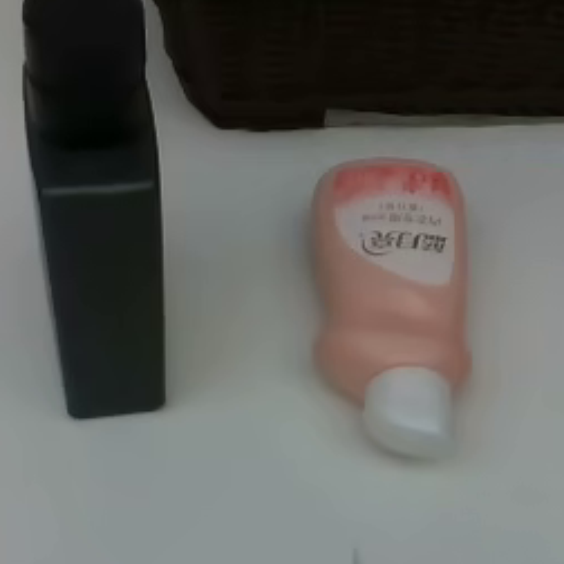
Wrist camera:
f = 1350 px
(1) Between the tube and the bottle at (x=97, y=242), which would max() with key set to pixel x return, the tube or the bottle at (x=97, y=242)?
Solution: the tube
(2) If you subtract the horizontal image position of the tube from that of the bottle at (x=97, y=242), measured from the left edge, is the result positive?
Solution: no
